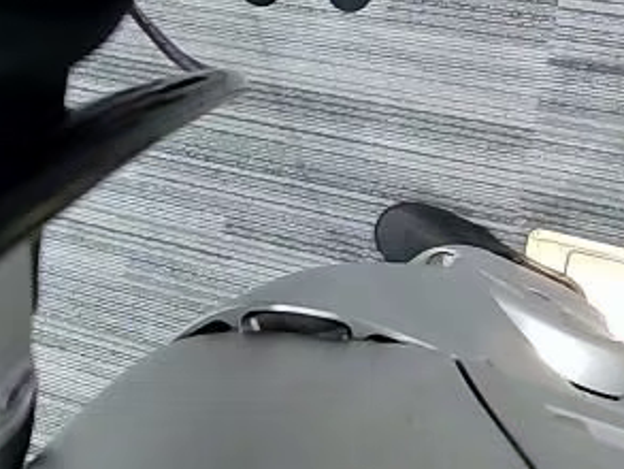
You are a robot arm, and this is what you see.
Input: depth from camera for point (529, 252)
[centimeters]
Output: 56.2 centimeters
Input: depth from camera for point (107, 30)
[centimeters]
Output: 6.3 centimeters
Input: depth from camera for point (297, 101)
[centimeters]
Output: 59.2 centimeters
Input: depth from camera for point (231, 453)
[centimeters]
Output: 8.2 centimeters
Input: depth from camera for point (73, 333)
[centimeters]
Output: 65.6 centimeters
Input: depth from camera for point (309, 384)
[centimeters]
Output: 9.8 centimeters
